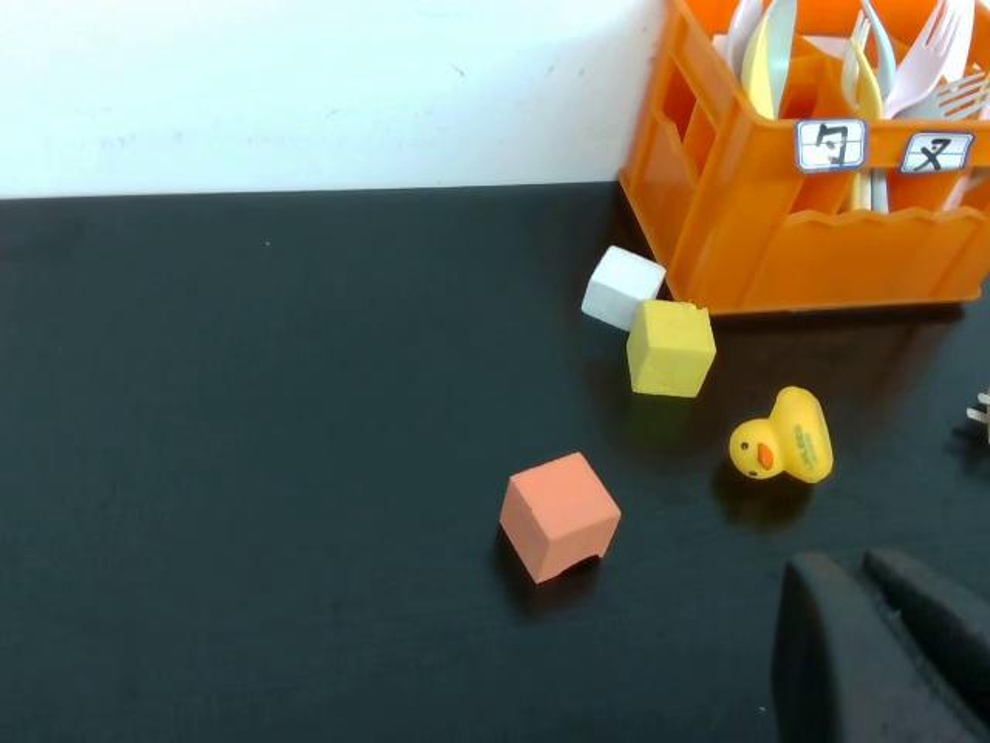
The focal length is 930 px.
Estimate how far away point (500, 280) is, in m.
0.578
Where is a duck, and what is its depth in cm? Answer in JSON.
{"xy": [789, 441], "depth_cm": 47.6}
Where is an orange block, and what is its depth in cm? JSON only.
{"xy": [559, 519], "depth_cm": 41.2}
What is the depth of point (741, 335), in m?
0.576
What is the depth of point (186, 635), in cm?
39.2
